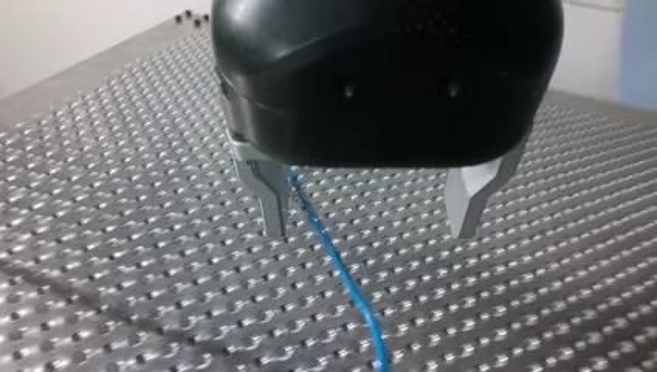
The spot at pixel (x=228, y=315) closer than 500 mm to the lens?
yes
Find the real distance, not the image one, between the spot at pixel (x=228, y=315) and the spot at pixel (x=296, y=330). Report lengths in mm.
43 mm
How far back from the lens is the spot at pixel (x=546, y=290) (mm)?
330 mm
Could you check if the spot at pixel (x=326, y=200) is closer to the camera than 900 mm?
yes
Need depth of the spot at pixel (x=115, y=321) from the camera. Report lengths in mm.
273 mm
